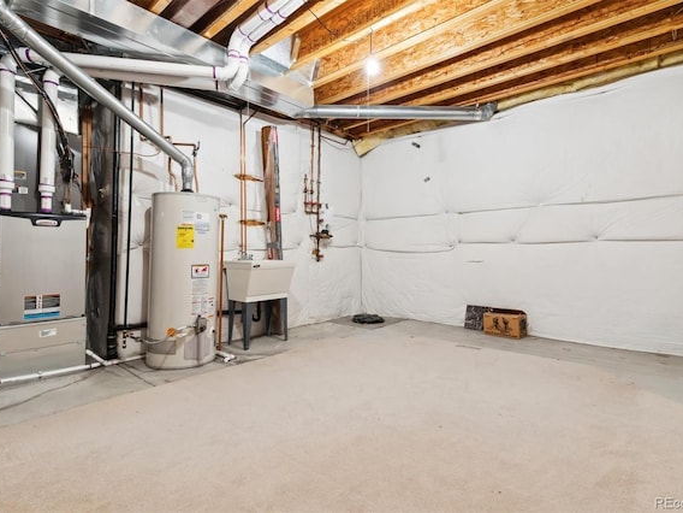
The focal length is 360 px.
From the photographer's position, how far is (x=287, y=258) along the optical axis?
4438mm

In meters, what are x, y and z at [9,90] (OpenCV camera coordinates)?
(-2.28, -1.13, 2.50)

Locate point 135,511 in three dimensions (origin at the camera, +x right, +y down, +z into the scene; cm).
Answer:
(-72, 88, 126)

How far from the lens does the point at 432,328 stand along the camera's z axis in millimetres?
4356

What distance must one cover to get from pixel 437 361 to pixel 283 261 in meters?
1.71

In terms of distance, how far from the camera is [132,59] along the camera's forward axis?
2.72 m

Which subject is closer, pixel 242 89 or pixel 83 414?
pixel 83 414

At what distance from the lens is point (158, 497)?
132 cm

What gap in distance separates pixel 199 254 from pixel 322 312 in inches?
88.0

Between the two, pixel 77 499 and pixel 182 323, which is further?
pixel 182 323

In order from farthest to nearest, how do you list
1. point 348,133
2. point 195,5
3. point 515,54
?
point 348,133
point 515,54
point 195,5

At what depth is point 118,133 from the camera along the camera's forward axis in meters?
3.03

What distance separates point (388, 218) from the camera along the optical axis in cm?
513

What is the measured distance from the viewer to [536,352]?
10.7 ft

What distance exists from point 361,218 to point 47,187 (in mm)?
3685

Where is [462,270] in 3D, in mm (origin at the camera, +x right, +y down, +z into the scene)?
(1508, 171, 4439)

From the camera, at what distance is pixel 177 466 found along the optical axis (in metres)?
1.52

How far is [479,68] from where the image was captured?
333cm

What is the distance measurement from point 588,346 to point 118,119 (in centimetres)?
478

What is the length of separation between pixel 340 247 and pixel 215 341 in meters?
2.35

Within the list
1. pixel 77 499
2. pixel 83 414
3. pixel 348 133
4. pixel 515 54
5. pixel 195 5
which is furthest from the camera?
pixel 348 133

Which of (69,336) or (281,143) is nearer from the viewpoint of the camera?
(69,336)

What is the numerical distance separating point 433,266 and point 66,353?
385 cm
